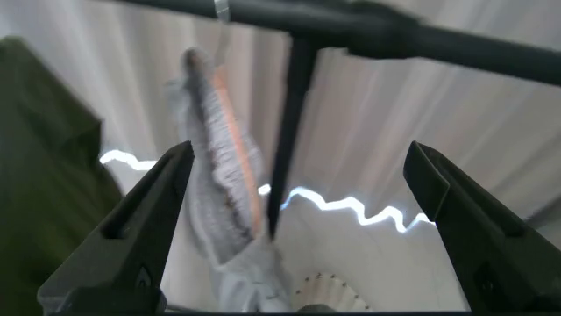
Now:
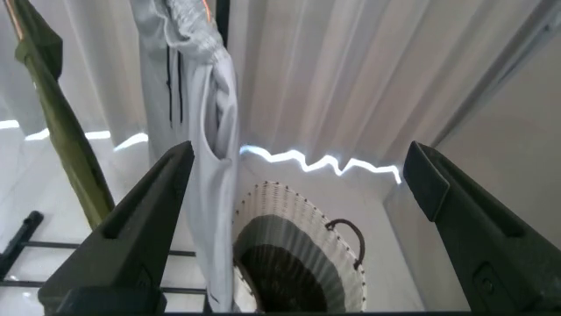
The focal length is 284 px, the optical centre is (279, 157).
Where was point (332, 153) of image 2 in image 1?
[397, 205]
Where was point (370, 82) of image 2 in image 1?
[455, 138]
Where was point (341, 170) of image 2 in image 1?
[405, 227]
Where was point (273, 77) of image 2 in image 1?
[334, 126]
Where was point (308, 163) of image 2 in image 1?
[366, 215]
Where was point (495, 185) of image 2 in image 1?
out of view
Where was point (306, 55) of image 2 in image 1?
[377, 106]
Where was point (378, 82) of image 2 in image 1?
[466, 139]
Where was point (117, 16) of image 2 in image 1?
[170, 59]
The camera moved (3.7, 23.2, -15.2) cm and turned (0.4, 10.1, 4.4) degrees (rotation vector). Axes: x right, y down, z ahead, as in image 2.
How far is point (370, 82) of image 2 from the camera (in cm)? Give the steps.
Same point in image 1: (455, 138)
Lens distortion: small
With the camera's turn undone = (455, 138) rotated by (-0.4, -10.1, -4.4) degrees = (390, 131)
Parallax in y = 131 - 82 = 49 px
Pixels from centre = 131 - 157 = -26 px
Depth = (focal length * move down - pixels from centre * move ahead) / parallax = (284 * 23.2 - (-26) * (-15.2)) / 49 = (6588.8 - 395.2) / 49 = 6193.6 / 49 = 126.4 cm
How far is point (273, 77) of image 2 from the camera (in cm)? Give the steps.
Same point in image 1: (334, 126)
Lens distortion: small
With the camera's turn undone = (334, 126) rotated by (-0.4, -10.1, -4.4) degrees = (281, 126)
Parallax in y = 126 - 77 = 49 px
Pixels from centre = 126 - 157 = -31 px
Depth = (focal length * move down - pixels from centre * move ahead) / parallax = (284 * 23.2 - (-31) * (-15.2)) / 49 = (6588.8 - 471.2) / 49 = 6117.6 / 49 = 124.8 cm
